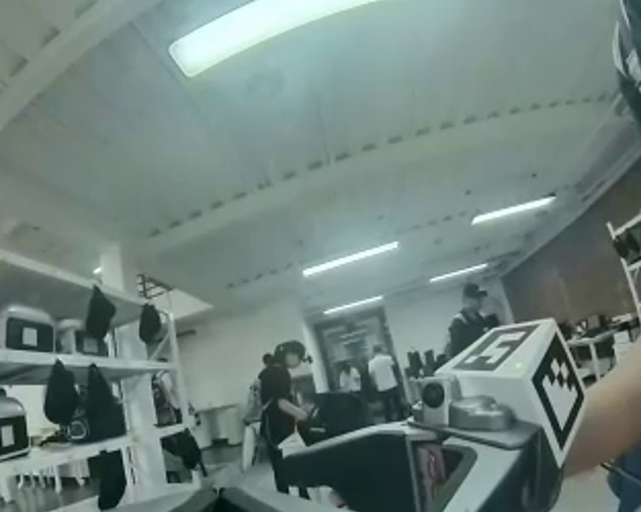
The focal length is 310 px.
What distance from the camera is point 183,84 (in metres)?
1.717

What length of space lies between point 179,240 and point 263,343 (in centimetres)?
272.9

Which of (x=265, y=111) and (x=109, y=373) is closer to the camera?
(x=109, y=373)

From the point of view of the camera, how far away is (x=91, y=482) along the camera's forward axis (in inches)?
96.39

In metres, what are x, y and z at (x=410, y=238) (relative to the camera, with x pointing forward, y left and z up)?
(4.989, -1.354, 0.282)

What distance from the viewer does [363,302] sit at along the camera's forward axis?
5.562m

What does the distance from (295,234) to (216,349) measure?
2.535 metres

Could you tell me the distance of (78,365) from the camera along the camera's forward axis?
1.020m

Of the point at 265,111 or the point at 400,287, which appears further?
the point at 400,287

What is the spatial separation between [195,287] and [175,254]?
0.692 meters

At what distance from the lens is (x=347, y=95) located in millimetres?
2273

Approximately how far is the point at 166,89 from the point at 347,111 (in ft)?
4.192

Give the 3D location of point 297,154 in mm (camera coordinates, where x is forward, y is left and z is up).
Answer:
(2669, 160, 842)

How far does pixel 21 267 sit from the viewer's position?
91.5 centimetres

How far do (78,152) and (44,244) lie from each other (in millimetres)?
1611

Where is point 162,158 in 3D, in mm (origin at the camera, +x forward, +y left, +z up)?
(2137, 1102, 780)

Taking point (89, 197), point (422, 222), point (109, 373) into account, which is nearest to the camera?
point (109, 373)

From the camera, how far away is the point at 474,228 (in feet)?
17.277

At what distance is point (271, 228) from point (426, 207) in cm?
201.8

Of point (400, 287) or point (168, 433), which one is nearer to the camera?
point (168, 433)

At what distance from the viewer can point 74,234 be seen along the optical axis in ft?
6.593

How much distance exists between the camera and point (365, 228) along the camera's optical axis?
4.264 m

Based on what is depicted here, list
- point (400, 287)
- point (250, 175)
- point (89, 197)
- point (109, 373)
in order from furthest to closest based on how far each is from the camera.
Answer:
point (400, 287), point (250, 175), point (89, 197), point (109, 373)
